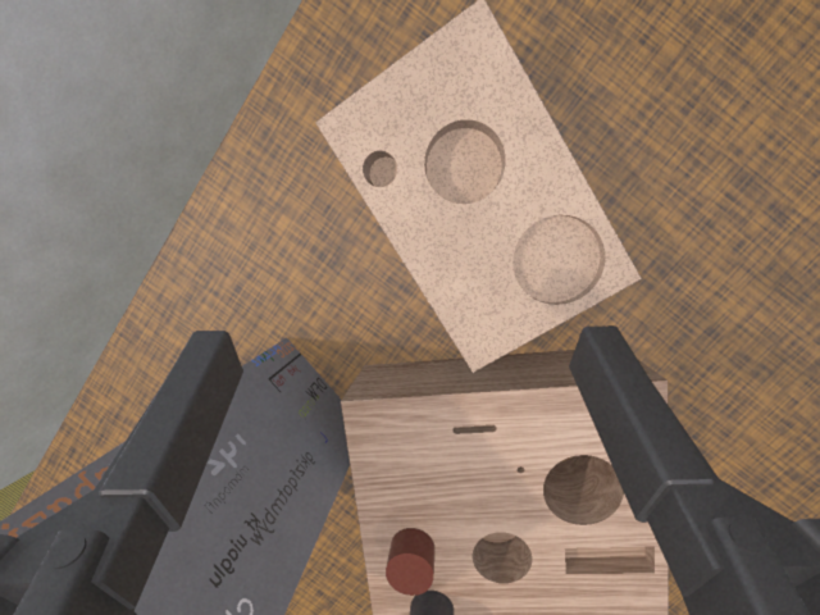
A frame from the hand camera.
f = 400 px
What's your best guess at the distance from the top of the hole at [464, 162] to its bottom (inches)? ~0.7 inches
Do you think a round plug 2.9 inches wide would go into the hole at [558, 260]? no
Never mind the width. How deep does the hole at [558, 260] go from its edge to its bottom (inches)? ~0.3 inches
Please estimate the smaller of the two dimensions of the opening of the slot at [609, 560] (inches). ~0.7 inches
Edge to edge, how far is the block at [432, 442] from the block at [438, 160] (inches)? ~0.5 inches
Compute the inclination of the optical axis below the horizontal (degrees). ~78 deg
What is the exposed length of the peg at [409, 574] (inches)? ~0.8 inches
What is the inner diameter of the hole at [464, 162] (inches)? ~1.7 inches
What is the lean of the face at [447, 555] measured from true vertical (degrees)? ~90 deg
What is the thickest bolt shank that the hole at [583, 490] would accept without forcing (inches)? ~1.8 inches
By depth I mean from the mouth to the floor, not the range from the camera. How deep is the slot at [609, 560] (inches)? ~0.5 inches
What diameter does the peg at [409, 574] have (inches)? ~1.1 inches
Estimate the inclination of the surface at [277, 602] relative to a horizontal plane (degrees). ~90 deg
